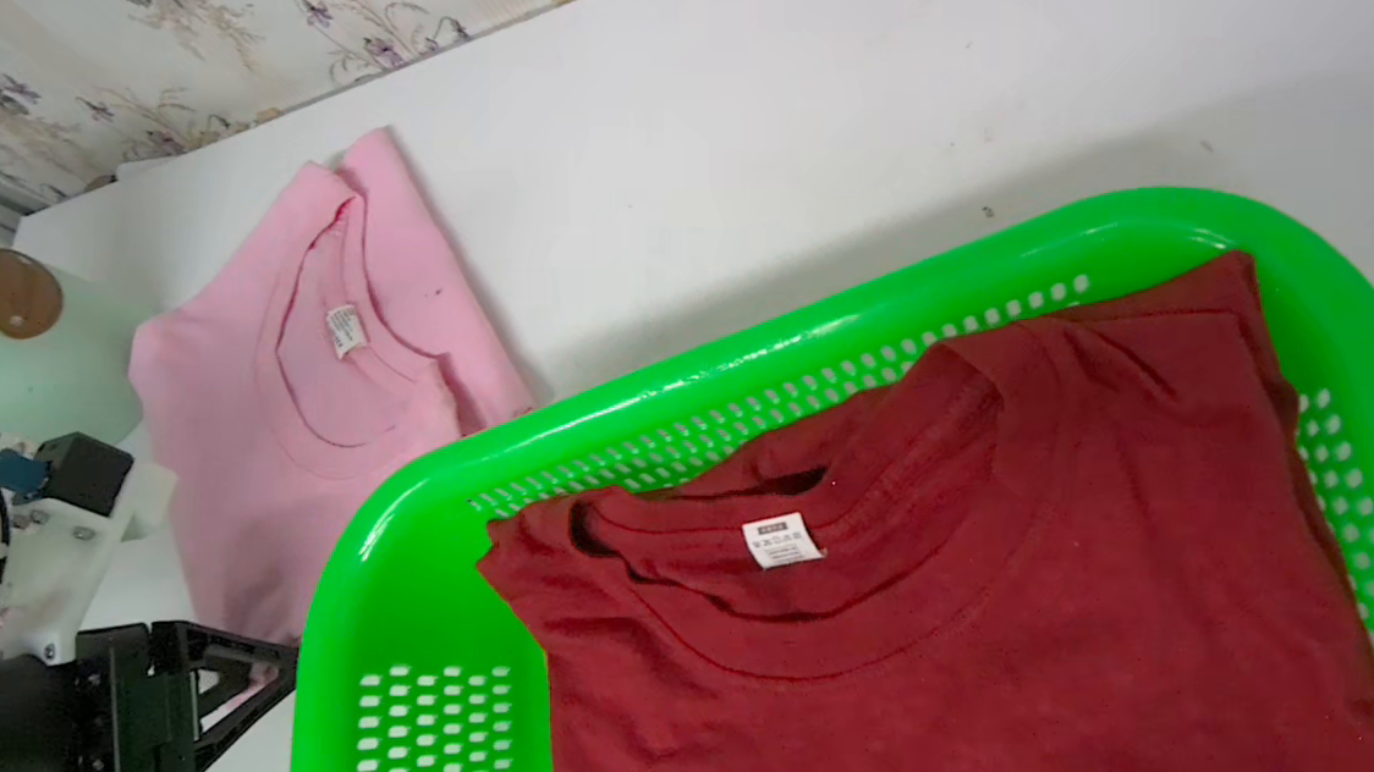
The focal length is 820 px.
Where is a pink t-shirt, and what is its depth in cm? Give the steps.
Location: (285, 425)
Edge pixels: (173, 527), (451, 252)
Size in the image = √((451 − 173)² + (527 − 252)²) = 391 px
Actual size ≈ 22.6 cm
Depth = focal length × actual size ÷ size in the image = 820 × 22.6 ÷ 391 = 47.4 cm
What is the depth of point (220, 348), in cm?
52.5
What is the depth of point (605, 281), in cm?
43.3
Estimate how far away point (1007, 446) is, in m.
0.26
